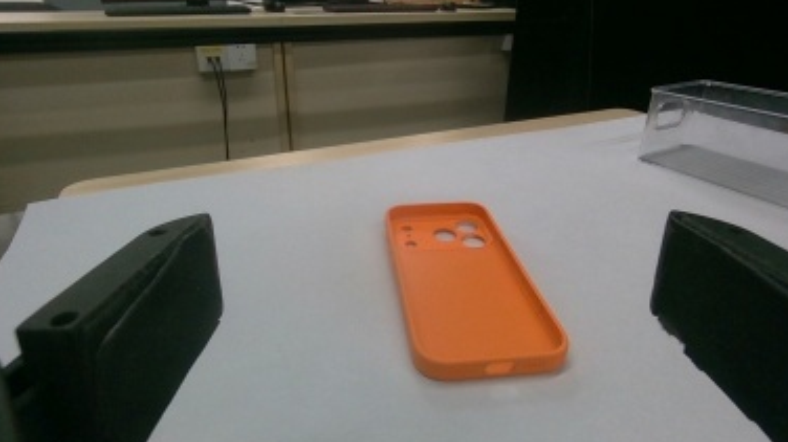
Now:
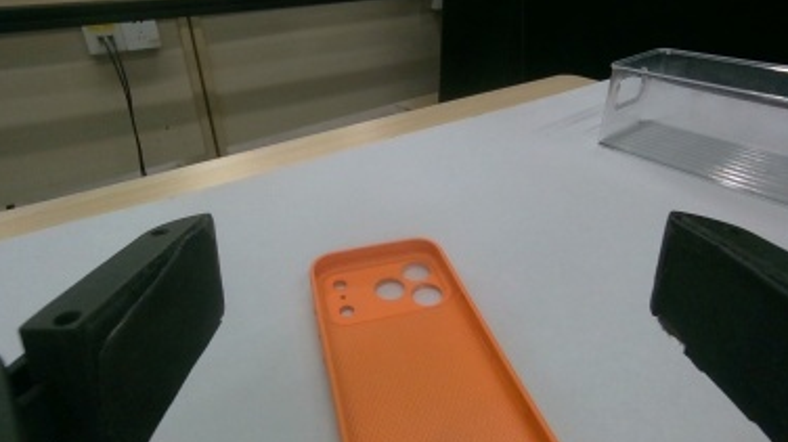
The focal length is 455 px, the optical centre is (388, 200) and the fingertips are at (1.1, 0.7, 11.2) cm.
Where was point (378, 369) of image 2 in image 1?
[432, 278]
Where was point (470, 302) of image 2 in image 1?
[508, 247]
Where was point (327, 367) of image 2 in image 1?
[396, 269]
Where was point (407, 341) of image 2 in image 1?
[456, 265]
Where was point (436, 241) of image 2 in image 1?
[485, 206]
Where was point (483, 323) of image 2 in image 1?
[515, 258]
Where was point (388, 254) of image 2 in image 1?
[446, 212]
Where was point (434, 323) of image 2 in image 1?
[477, 258]
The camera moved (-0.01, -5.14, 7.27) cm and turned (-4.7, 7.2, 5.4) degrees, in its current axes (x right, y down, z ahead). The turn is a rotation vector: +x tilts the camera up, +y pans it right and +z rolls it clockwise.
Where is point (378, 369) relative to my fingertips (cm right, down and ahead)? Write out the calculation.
Match in image 1: (432, 278)
Lens distortion: small
With the camera's turn undone = (432, 278) rotated by (4.7, -7.2, -5.4) degrees = (380, 238)
Disparity in y = 238 - 369 = -131 px
Pixels from centre = 238 - 200 = 38 px
Depth = (focal length × move down - pixels from centre × move ahead) / disparity = (455 × (-5.14) - 38 × 7.27) / (-131) = (-2338.7 - 276.26) / (-131) = -2614.96 / (-131) = 20.0 cm
Right of the camera = (x - centre x) × depth / focal length = (378 - 388) × 20.0 / 455 = -0.4 cm
Down from the camera = (y - centre y) × depth / focal length = (369 - 200) × 20.0 / 455 = 7.4 cm
From the fingertips = (right, down, depth) - fingertips = (-0.4, 7.4, 20.0) - (1.1, 0.7, 11.2) = (-1.5, 6.7, 8.8) cm
Between the fingers? no
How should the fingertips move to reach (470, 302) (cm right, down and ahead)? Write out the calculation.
Match in image 1: (508, 247)
Lens distortion: small
With the camera's turn undone = (508, 247) rotated by (4.7, -7.2, -5.4) degrees = (450, 200)
Disparity in y = 200 - 302 = -102 px
Pixels from centre = 200 - 200 = 0 px
Depth = (focal length × move down - pixels from centre × move ahead) / disparity = (455 × (-5.14) - 0 × 7.27) / (-102) = (-2338.7 - 0) / (-102) = -2338.7 / (-102) = 22.9 cm
Right of the camera = (x - centre x) × depth / focal length = (470 - 388) × 22.9 / 455 = 4.1 cm
Down from the camera = (y - centre y) × depth / focal length = (302 - 200) × 22.9 / 455 = 5.1 cm
From the fingertips = (right, down, depth) - fingertips = (4.1, 5.1, 22.9) - (1.1, 0.7, 11.2) = (3.0, 4.4, 11.7) cm
Between the fingers? no
